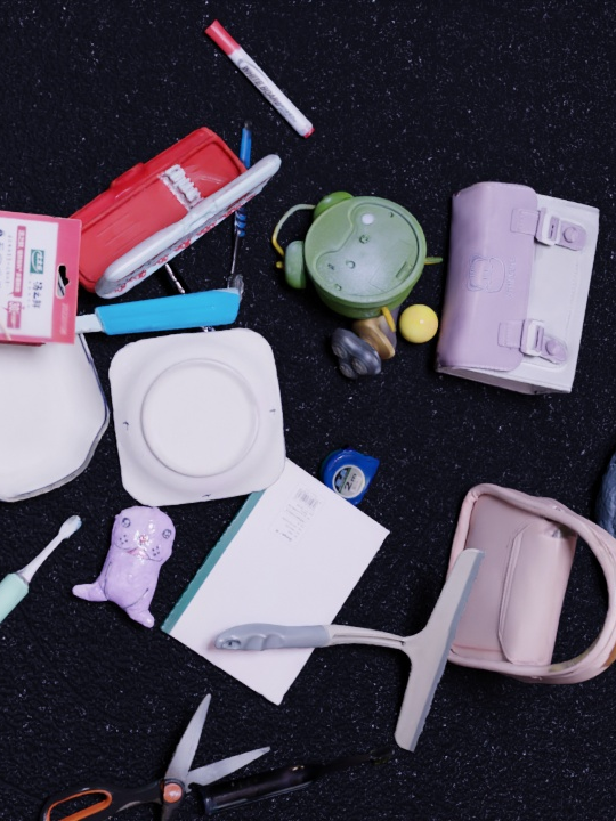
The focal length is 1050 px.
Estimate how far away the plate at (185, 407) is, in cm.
100.0
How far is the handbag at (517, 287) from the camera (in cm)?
109.5
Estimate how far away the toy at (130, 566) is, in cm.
99.4
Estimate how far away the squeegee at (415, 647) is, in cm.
103.5
